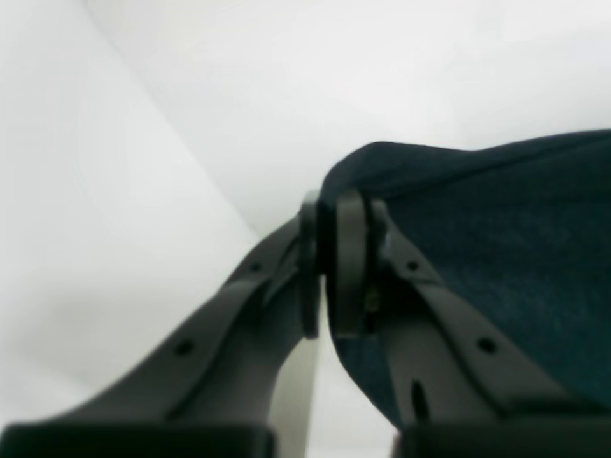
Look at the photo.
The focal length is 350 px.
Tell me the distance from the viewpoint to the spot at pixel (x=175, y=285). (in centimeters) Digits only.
46.9

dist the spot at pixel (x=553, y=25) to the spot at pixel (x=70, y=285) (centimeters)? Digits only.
59.4

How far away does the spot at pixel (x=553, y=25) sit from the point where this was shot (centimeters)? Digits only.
36.3

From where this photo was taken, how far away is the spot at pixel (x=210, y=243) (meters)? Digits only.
0.524

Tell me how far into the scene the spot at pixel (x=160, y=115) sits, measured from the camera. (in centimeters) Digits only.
50.3

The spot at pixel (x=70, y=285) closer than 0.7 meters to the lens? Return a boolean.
True

